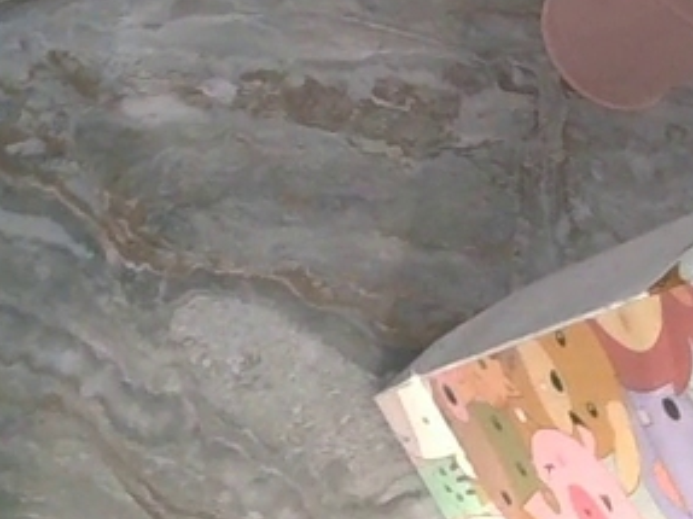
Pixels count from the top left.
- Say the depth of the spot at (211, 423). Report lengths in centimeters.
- 43.2 cm
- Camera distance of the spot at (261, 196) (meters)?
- 0.464 m
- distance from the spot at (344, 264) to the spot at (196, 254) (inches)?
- 2.8 in
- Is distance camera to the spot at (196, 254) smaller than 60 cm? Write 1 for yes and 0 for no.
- 1
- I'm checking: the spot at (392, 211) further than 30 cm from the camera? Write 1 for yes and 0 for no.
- 1
